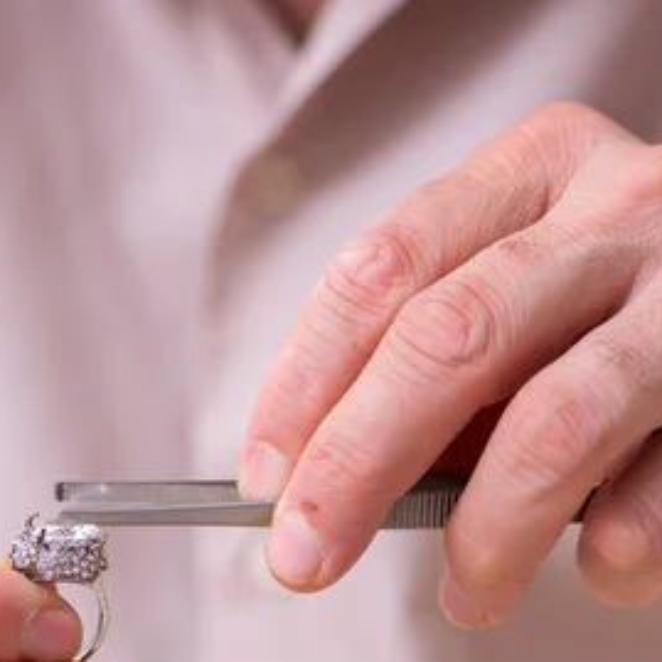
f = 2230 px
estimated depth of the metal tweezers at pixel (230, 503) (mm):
387
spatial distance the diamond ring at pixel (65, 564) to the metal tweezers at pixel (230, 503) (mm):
31
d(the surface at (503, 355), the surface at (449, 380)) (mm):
11
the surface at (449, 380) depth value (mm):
370
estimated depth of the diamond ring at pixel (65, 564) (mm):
391
